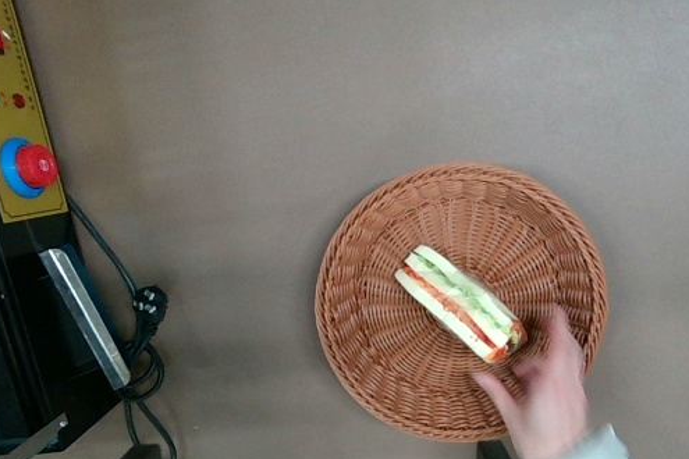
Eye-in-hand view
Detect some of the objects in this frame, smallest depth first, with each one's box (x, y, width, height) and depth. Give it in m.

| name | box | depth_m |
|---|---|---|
| sandwich | [395, 245, 133, 118] | 0.528 |
| brown wicker basket | [316, 164, 291, 277] | 0.568 |

